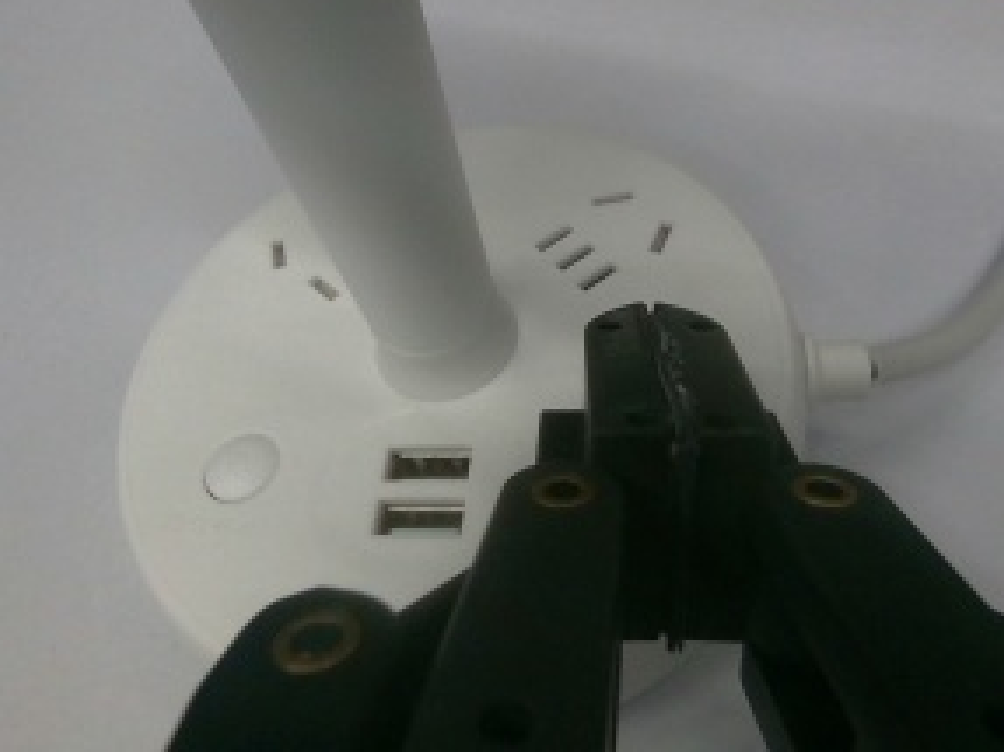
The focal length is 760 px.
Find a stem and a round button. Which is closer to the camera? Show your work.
Stem: at (341, 124), depth ≈ 8.3 cm
Round button: at (243, 470), depth ≈ 11.9 cm
Depths: 8.3 < 11.9
Closer: stem
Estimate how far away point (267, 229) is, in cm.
15.0
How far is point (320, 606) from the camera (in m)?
0.062
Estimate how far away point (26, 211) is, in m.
0.207
